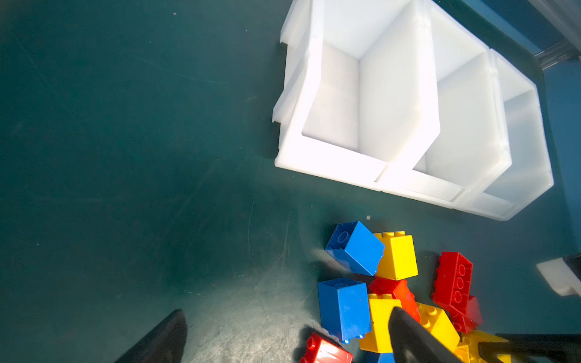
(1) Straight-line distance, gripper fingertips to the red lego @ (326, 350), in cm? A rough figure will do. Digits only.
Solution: 11
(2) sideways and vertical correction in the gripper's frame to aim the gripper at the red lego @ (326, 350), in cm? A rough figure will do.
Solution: 3 to the right; 10 down
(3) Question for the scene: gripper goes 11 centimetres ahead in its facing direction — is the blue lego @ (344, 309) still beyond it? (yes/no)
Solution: No.
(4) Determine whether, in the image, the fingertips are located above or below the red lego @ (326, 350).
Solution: Above.
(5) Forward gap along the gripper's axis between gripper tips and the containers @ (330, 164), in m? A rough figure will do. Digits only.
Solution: 0.11
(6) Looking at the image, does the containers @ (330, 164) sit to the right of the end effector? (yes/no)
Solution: Yes.
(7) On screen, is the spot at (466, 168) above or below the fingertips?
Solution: Above.
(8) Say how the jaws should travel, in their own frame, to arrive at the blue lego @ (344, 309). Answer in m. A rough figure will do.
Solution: 0.05 to the right; 0.07 down; 0.05 forward
